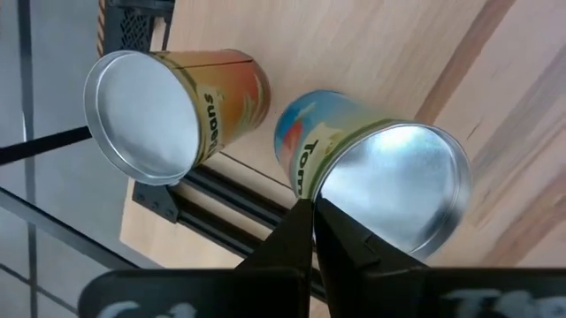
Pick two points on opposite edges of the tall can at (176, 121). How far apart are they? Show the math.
Physical size ≈ 6.5 cm
Edges: (176, 52), (177, 180)
Size in pixels = √((177 − 176)² + (180 − 52)²) = 128 px
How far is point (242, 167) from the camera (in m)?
0.292
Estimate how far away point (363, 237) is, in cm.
7.2
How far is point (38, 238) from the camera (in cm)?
201.8
